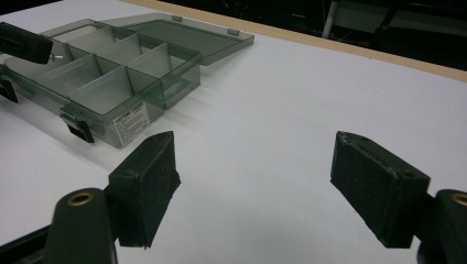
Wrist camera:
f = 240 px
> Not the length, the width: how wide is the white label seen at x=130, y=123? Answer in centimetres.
3.2
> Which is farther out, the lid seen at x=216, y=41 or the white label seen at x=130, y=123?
lid
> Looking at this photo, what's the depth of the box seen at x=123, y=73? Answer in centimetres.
24.1
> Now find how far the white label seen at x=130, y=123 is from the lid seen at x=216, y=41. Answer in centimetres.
22.0
